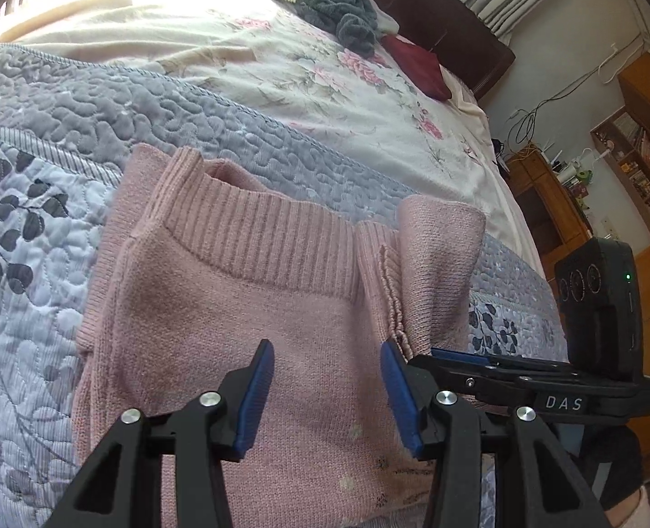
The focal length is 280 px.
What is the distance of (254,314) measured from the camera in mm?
184

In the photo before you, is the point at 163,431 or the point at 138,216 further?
the point at 138,216

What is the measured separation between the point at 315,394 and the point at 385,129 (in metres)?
0.482

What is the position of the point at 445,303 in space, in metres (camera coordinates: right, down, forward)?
(0.096, 0.030, 0.205)

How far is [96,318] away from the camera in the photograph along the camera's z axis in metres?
0.119

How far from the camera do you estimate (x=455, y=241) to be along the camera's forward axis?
0.219m

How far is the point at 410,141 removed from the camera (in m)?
0.526

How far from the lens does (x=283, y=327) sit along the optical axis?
194mm

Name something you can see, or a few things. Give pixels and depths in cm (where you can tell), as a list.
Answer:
- floral sheet (304, 77): 42.2 cm
- dark red garment (418, 68): 84.6 cm
- pink knit sweater (236, 318): 17.4 cm
- grey-blue quilted cover (31, 236)

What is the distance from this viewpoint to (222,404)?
0.072 m

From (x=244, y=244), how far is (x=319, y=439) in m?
0.149

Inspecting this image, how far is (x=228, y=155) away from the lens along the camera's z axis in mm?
254

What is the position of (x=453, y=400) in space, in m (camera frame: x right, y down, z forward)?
(0.039, 0.041, 0.071)

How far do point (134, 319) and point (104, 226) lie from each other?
87 millimetres

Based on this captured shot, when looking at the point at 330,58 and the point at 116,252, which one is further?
the point at 330,58

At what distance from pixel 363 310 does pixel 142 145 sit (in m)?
0.223

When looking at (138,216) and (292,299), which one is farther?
(292,299)

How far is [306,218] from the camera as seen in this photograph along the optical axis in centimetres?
22.7
